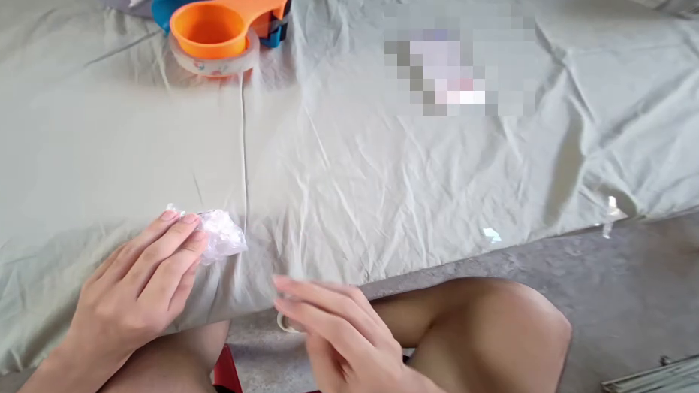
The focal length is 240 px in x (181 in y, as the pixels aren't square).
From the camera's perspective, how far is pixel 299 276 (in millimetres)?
243

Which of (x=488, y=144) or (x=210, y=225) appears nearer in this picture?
(x=210, y=225)

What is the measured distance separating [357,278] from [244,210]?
161 mm

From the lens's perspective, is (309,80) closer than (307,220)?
No

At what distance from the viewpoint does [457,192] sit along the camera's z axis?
36.5 cm

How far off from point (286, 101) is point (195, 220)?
233 millimetres

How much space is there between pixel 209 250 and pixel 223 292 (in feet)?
0.257

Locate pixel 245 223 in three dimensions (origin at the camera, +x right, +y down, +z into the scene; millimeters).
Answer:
(-108, 38, 236)

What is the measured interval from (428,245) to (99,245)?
36.6cm

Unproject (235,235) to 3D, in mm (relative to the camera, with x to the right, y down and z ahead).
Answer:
(-94, 43, 183)

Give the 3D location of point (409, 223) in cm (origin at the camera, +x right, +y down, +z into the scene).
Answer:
(6.8, 4.4, 32.3)

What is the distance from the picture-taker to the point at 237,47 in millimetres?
250

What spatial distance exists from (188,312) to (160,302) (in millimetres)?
93

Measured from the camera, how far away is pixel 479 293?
39.5cm

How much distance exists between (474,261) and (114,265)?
42.83 inches

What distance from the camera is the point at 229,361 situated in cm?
48.8

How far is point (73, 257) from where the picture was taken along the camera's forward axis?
153mm

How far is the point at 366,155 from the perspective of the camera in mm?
325

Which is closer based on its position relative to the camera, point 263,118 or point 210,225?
point 210,225

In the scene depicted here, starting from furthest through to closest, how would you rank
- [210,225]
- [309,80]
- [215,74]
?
[309,80], [215,74], [210,225]

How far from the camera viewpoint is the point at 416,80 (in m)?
0.400

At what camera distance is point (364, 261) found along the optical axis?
0.283 meters

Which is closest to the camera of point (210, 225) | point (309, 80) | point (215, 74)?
point (210, 225)
